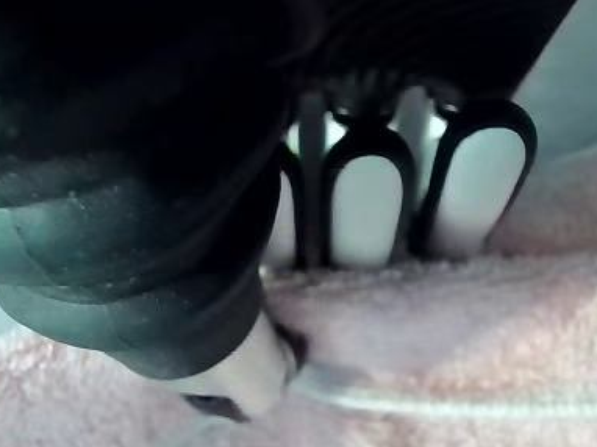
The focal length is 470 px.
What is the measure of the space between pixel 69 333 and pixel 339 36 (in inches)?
2.29

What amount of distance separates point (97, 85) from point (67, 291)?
25 mm

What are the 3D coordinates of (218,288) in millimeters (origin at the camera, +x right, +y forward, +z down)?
(-10, 60, 8)

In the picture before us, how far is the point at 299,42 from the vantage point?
0.07 meters

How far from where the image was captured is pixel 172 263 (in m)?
0.06

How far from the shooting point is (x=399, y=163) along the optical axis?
82 millimetres

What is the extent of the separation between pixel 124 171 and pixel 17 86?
0.51 inches

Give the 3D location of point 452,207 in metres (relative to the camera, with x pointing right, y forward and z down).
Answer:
(0.029, 0.087, -0.003)

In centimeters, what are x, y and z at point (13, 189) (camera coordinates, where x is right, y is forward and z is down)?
(-2.8, 4.8, -0.3)

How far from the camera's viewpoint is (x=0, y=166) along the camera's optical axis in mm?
45

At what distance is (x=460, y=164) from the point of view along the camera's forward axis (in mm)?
82

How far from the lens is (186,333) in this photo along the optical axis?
0.06 meters

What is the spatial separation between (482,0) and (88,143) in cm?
5.7

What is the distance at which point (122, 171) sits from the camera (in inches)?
2.02

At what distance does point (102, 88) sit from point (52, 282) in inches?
0.95

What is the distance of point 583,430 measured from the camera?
9.9cm

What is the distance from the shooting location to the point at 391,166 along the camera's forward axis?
3.25 inches
